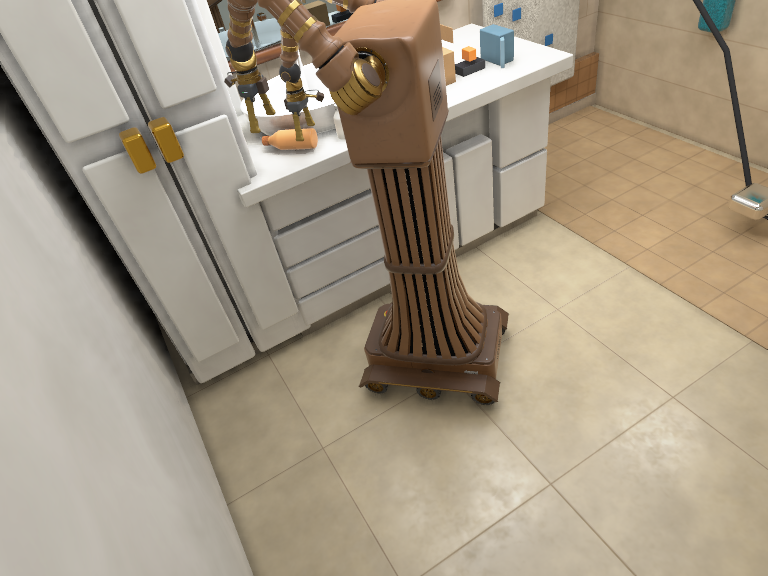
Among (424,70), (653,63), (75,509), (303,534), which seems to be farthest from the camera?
(653,63)

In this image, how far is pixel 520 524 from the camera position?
1789 mm

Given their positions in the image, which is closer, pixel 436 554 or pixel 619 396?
pixel 436 554

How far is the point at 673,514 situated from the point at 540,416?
0.524 metres

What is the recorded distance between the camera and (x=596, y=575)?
1.644 meters

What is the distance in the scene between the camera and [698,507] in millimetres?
1742

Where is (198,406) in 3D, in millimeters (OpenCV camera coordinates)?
(-807, 516, 2368)

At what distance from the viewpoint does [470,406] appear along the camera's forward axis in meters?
2.153

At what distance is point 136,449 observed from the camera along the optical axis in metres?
1.167

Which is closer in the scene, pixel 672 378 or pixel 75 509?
pixel 75 509

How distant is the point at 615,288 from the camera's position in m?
2.500

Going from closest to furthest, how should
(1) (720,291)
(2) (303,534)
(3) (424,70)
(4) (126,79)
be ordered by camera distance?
(3) (424,70)
(4) (126,79)
(2) (303,534)
(1) (720,291)

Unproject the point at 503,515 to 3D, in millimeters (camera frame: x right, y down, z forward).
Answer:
(400, 761, 1819)

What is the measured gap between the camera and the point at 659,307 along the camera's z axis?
7.797ft

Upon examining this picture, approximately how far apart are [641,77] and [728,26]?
0.615m

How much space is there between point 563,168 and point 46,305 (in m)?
2.920

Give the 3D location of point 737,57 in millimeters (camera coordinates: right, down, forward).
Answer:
(1856, -1210, 2857)

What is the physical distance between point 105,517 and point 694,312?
2322 millimetres

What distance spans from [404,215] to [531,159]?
1.219 metres

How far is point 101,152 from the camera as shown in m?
1.679

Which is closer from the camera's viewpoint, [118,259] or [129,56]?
[129,56]

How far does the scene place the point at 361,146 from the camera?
150.9cm

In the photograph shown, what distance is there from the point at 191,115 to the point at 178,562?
4.312 feet
